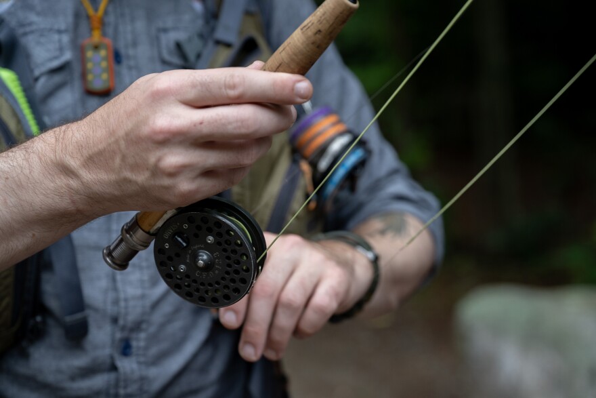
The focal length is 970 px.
the black reel at pixel <210, 252> camera depth (millimetres)	676
camera range to the spot at <78, 207> (millimetres)	673
spatial distance the spot at <135, 324> to the black reel at pixel <210, 252> (millimetres)	199
the spot at <74, 255> observed depth (millimetres)	823
the spot at <78, 207> to the spot at <167, 60> straight line (millimetres)	257
